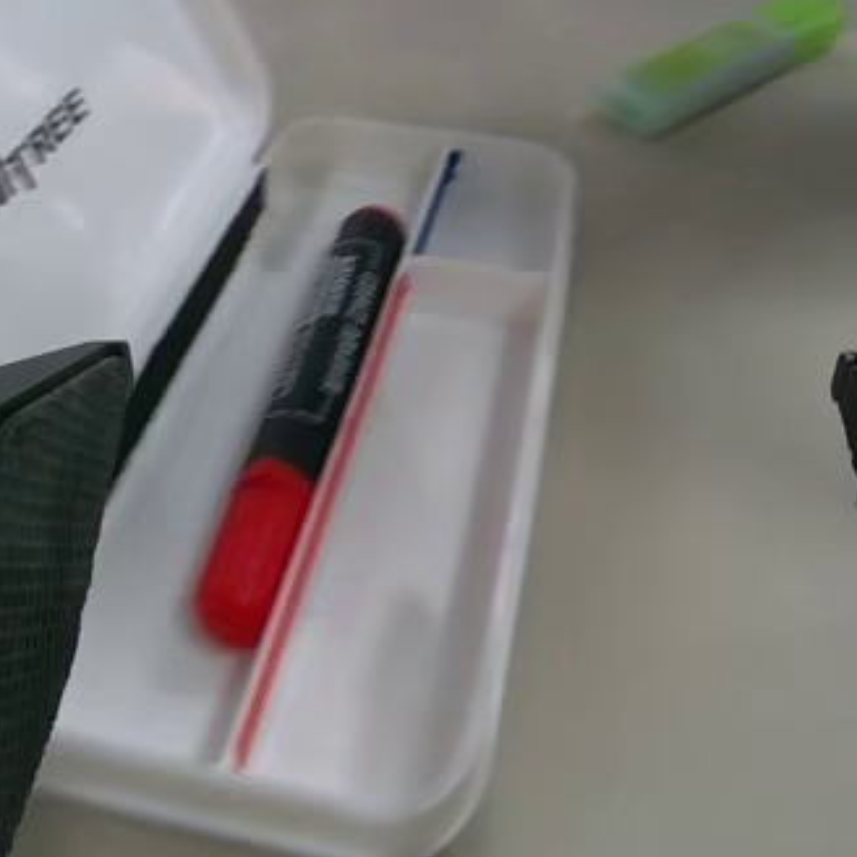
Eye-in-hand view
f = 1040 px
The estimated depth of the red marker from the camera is 0.231 meters.
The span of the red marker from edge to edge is 0.018 meters.
